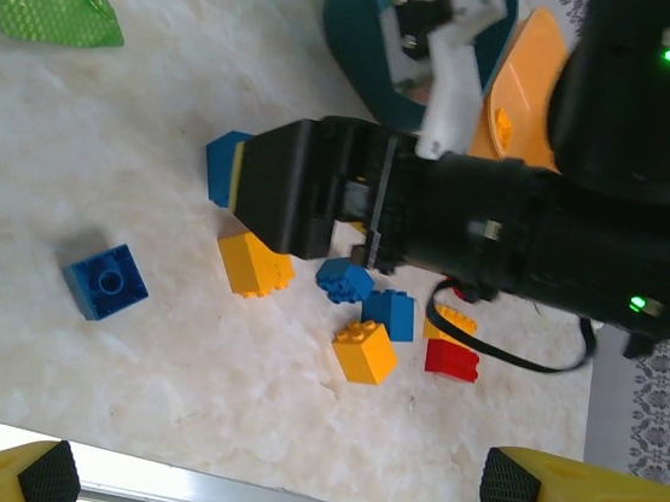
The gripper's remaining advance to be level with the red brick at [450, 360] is 12.6 in.
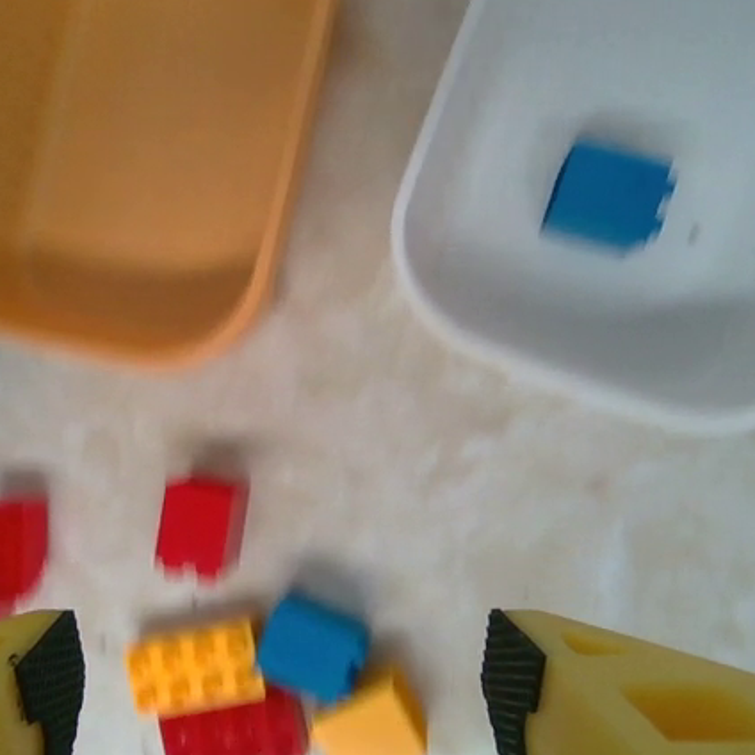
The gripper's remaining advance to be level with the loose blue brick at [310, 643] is 5.9 in.
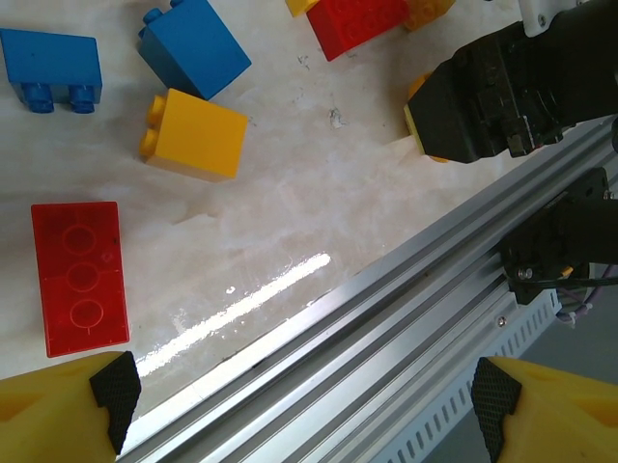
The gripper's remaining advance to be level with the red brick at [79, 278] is 2.6 in.
